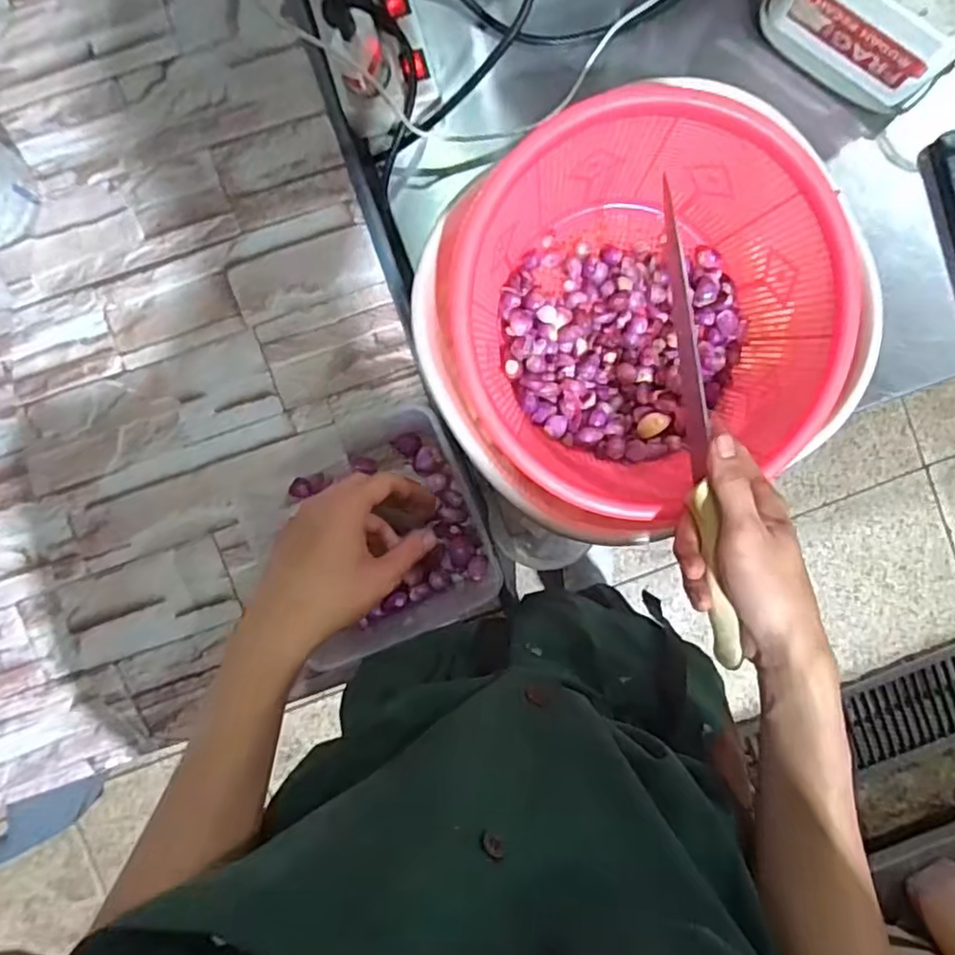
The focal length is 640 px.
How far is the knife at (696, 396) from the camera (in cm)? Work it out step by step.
Opposite edges: (665, 177), (737, 669)
Physical span across the view ≈ 30.6 cm
Span in pixels = √((737 − 665)² + (669 − 177)²) = 497 px
Distance from the camera = focal length × physical span ÷ span in pixels = 640 × 30.6 ÷ 497 = 39.4 cm
